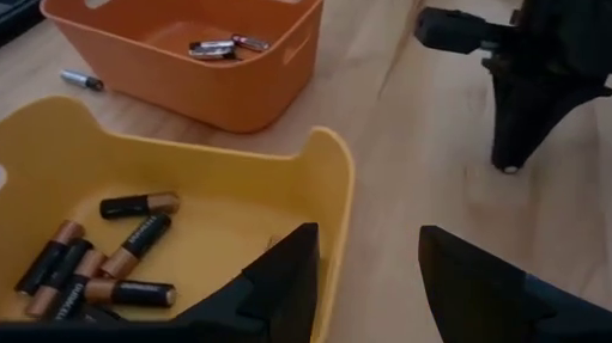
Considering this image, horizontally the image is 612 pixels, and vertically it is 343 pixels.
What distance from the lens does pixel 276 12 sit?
1.202 feet

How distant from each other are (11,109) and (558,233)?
0.455 m

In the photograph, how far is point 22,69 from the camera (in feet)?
1.298

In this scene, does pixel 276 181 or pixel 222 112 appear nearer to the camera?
pixel 276 181

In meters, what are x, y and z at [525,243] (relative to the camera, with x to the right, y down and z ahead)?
(0.145, 0.048, 0.247)

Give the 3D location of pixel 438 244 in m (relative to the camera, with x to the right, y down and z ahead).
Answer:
(0.031, 0.017, 0.089)

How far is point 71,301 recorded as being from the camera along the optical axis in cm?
22.5

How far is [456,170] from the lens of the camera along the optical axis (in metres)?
0.288

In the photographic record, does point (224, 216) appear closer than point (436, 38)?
No

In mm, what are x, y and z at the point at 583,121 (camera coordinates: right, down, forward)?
(237, -43, 313)

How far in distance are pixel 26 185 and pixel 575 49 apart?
31.7 cm

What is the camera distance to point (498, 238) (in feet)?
0.819

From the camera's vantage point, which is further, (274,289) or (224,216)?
(224,216)

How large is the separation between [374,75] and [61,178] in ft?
0.862

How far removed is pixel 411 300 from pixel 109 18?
1.169 feet

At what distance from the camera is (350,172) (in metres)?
0.190

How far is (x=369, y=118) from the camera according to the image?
32.7 centimetres

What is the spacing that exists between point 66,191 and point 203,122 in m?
0.113

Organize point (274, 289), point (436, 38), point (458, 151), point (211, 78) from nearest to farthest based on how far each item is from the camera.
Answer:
1. point (274, 289)
2. point (436, 38)
3. point (211, 78)
4. point (458, 151)

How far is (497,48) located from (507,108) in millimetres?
40

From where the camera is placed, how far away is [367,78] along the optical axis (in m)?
0.361

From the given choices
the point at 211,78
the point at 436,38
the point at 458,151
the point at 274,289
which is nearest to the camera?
the point at 274,289

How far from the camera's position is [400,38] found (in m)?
0.398
